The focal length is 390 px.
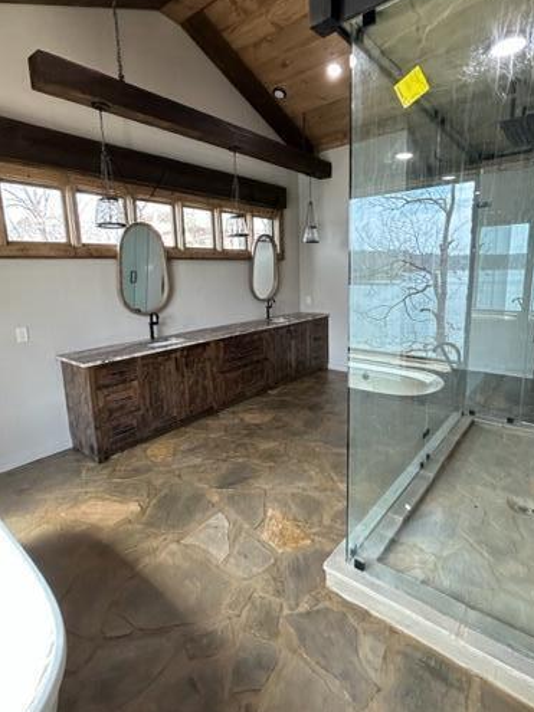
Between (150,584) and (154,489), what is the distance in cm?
82

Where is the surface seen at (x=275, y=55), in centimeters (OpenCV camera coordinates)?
(9, -306, 375)

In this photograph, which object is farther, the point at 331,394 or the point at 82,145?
the point at 331,394

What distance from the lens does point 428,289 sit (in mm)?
2507

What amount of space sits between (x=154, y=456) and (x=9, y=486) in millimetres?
989

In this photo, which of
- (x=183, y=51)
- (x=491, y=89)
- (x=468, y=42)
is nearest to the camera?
(x=468, y=42)

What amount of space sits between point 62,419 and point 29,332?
0.77 meters

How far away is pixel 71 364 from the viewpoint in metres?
3.08

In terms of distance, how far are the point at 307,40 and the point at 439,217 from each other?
2.38 metres

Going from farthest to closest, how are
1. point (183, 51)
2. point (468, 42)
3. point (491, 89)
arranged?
point (183, 51), point (491, 89), point (468, 42)

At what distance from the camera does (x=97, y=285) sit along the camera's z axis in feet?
11.1

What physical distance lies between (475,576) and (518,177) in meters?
3.31

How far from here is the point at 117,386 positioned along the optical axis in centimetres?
312

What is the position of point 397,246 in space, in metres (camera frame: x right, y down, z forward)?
(0.72, -0.60, 2.06)

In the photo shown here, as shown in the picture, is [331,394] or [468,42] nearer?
[468,42]

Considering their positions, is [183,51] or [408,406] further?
[183,51]

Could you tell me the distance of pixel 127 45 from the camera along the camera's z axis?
3.24 metres

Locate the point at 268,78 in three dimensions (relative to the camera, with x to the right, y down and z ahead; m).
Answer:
(0.02, -3.05, 4.07)

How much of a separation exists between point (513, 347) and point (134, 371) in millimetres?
3580

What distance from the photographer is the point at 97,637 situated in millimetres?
1701

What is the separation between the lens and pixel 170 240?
3.86 m

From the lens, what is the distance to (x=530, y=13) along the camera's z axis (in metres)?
1.84

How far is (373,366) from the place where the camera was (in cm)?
206
